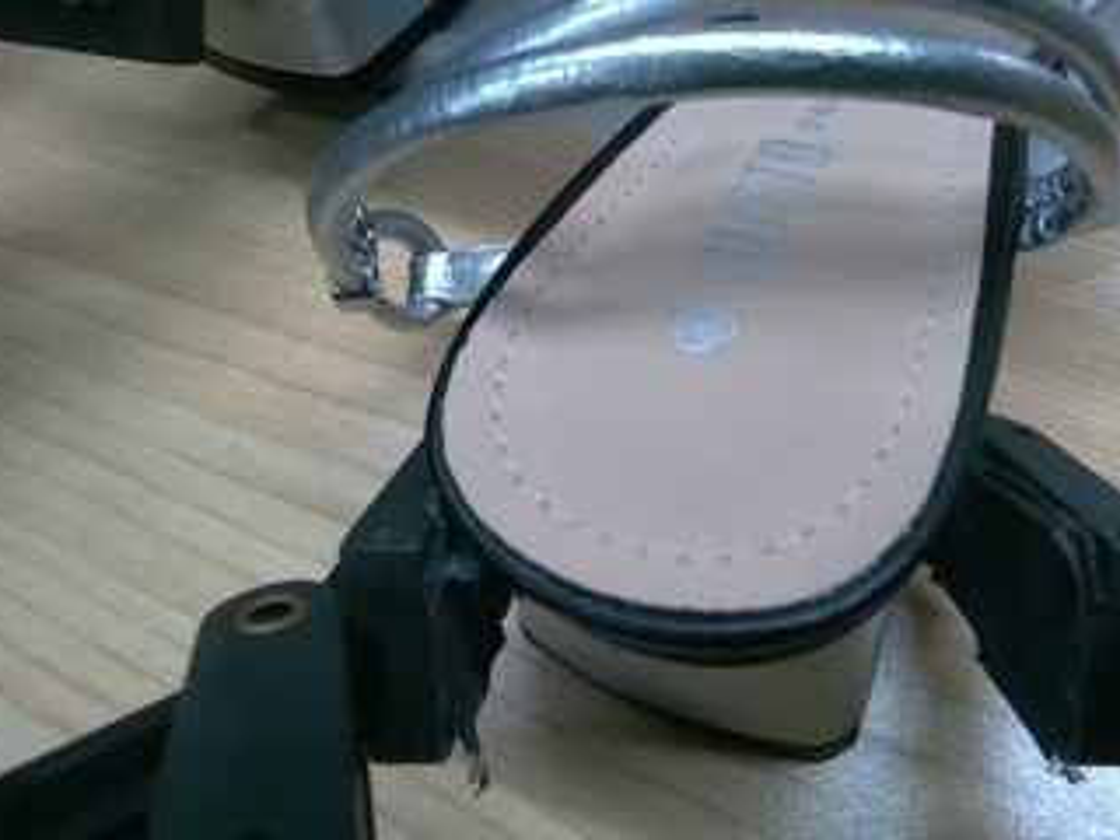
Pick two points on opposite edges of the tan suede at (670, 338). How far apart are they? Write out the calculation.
Real size ≈ 4.4 cm
Opposite edges: (488, 310), (962, 385)
Apparent size = sqrt((962 - 488)^2 + (385 - 310)^2) = 480 px
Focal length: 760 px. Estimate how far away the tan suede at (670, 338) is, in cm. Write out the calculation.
Distance from the camera = focal length * real size / apparent size = 760 * 4.4 / 480 = 7.0 cm
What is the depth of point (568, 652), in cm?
10.2
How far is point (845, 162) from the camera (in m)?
0.08
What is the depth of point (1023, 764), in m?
0.10
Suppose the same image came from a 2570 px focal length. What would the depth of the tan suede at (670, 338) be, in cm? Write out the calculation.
Distance from the camera = focal length * real size / apparent size = 2570 * 4.4 / 480 = 23.6 cm
